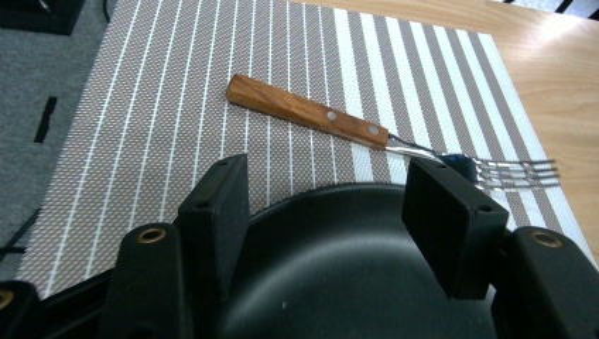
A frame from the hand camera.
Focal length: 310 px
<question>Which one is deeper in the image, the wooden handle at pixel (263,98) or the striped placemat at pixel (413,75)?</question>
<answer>The striped placemat is the more distant one.</answer>
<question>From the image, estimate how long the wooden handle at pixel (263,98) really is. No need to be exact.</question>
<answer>I'd put the wooden handle at pixel (263,98) at 0.10m.</answer>
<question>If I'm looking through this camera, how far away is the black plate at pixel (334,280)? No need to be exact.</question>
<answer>0.14m, roughly.</answer>
